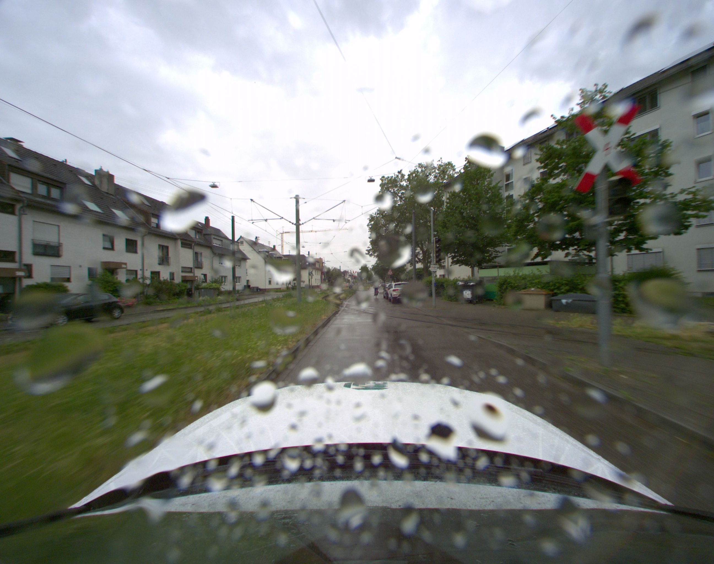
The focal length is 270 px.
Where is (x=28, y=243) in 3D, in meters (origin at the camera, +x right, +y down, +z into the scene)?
(-21.00, -2.31, 16.81)

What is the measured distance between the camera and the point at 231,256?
1401 inches

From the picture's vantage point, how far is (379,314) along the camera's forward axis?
42.9ft

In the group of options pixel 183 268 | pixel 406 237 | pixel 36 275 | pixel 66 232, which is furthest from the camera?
pixel 406 237

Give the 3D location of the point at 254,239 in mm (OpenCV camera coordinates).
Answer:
(-24517, -9254, 61133)

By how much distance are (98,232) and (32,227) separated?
14.0 feet

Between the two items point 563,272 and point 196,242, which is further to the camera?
point 196,242

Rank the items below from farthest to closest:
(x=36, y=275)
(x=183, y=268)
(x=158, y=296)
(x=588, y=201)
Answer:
(x=183, y=268) → (x=158, y=296) → (x=36, y=275) → (x=588, y=201)

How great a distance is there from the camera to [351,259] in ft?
183

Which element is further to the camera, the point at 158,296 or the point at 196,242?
the point at 196,242

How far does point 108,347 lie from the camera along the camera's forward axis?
5072 mm

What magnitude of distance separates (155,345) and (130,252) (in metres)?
25.2

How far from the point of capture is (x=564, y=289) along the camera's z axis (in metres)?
11.6

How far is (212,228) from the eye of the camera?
44.2 metres

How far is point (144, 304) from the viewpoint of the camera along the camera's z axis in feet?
74.4

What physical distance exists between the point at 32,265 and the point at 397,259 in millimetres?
42120

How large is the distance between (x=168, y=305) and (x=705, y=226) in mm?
35540

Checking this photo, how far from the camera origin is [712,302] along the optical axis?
12186 millimetres

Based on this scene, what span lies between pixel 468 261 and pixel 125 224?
2912cm

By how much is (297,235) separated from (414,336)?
1194 centimetres

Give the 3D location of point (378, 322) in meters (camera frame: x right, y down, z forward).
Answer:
(0.61, 1.59, 10.08)

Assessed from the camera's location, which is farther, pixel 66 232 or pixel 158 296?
pixel 158 296

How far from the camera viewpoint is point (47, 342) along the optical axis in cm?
744
